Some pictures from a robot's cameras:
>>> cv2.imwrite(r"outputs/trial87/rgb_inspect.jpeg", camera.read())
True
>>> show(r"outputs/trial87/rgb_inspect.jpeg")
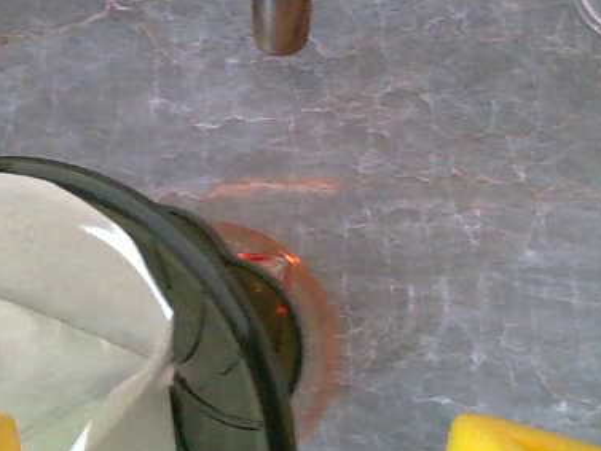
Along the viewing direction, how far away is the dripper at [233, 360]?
97 millimeters
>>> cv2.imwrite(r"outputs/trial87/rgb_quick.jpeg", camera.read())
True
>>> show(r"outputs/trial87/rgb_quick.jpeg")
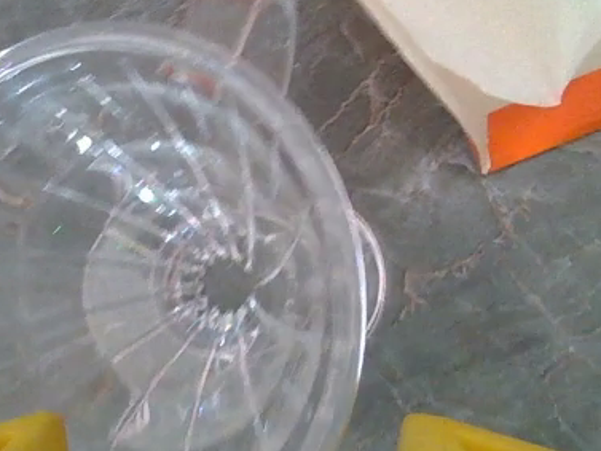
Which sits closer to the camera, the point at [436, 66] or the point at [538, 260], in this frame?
the point at [436, 66]
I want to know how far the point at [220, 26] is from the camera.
198 millimeters
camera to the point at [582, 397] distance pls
169 millimeters
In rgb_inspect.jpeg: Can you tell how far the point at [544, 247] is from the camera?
257 millimeters
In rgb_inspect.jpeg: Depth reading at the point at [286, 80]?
272 millimeters
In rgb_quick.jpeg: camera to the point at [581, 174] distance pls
172 millimeters
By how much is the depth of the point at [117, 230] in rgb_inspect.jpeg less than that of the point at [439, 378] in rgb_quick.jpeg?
82 millimeters
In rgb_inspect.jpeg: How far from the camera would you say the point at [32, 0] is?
287 millimeters
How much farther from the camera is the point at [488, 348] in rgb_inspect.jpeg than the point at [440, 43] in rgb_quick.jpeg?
140 millimeters
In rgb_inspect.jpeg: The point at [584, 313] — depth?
254 millimeters
